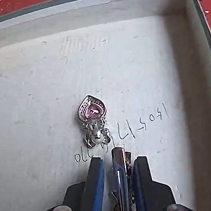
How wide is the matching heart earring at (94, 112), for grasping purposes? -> Close to 0.6 inches.
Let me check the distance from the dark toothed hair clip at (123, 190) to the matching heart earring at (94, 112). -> About 2.1 inches apart.
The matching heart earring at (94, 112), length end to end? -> Around 1.3 inches, longest side.
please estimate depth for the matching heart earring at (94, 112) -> It's 5.9 inches away.
